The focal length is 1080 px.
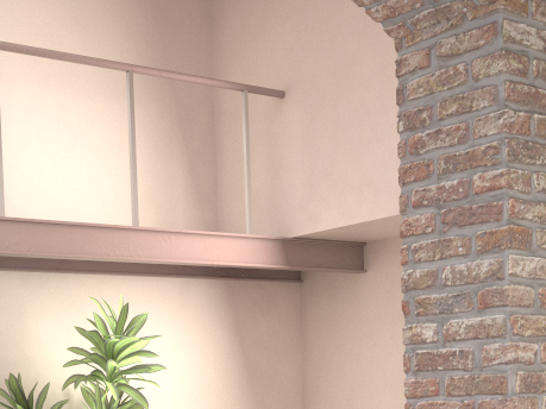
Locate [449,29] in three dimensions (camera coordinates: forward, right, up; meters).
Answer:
(3.22, 0.49, 0.47)

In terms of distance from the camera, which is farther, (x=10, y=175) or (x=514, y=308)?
(x=10, y=175)

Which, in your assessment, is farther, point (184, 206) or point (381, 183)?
point (184, 206)

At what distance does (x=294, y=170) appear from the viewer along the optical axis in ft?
24.2

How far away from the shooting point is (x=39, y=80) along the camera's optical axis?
7287 millimetres

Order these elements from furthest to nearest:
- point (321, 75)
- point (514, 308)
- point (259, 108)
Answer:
point (259, 108) > point (321, 75) > point (514, 308)

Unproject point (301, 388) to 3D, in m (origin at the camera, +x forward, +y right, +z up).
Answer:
(8.14, 0.22, -1.38)

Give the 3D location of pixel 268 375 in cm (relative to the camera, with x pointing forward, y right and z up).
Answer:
(796, -3, -125)

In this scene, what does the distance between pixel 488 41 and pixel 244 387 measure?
5074 mm

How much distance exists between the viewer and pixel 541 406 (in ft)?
9.80

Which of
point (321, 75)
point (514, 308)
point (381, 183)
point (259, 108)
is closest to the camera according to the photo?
point (514, 308)

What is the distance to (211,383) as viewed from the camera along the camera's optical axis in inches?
300

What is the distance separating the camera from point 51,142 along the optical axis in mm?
7264

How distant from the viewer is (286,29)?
24.8 ft

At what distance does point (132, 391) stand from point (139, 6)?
9.40 feet

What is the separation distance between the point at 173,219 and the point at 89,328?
110cm

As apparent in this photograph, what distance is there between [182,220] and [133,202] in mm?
1208

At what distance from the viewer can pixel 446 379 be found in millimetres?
3082

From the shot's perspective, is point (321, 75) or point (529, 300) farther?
point (321, 75)

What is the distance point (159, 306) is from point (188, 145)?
1214mm

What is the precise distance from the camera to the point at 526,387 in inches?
116

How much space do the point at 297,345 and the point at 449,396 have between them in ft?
16.9

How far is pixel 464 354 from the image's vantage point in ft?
9.98
